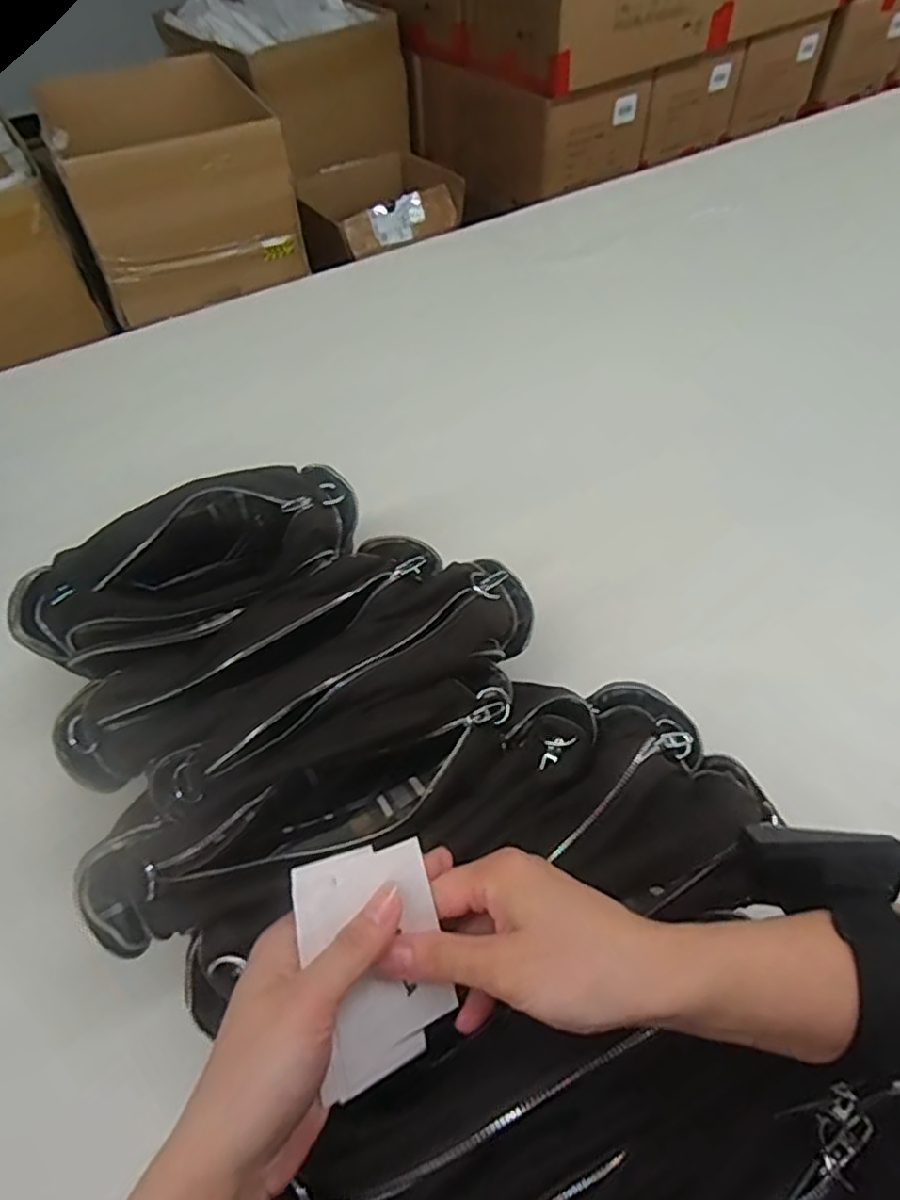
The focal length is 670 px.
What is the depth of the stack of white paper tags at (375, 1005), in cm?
30.1
